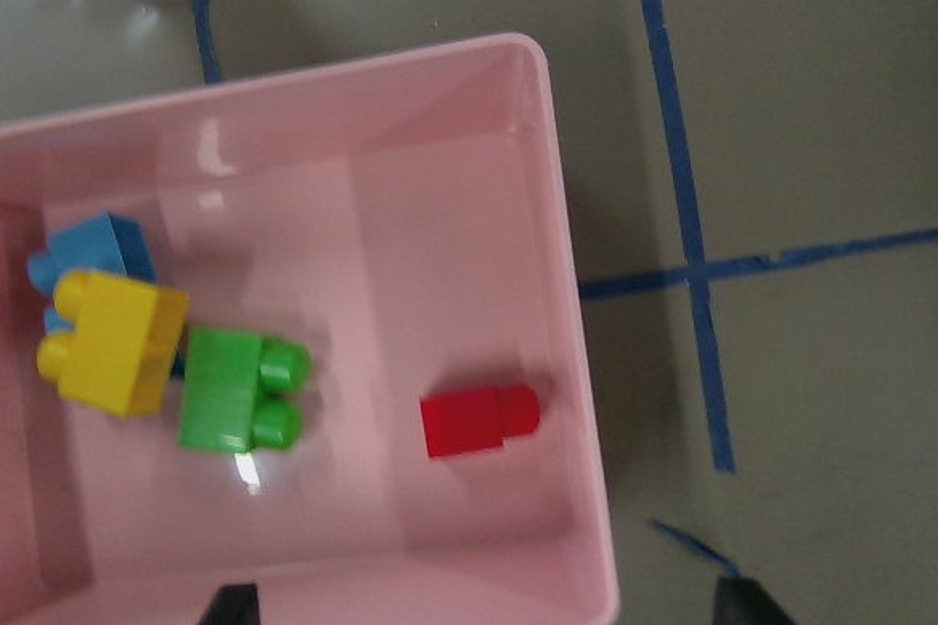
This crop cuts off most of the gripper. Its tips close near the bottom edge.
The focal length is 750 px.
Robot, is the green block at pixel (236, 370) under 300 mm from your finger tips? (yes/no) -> Yes.
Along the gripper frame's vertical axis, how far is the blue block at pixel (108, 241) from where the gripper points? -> Up by 78 mm.
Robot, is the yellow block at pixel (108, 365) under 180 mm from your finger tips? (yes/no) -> No.
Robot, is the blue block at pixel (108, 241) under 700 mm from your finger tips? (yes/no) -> Yes.
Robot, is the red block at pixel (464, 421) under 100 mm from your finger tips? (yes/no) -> No.
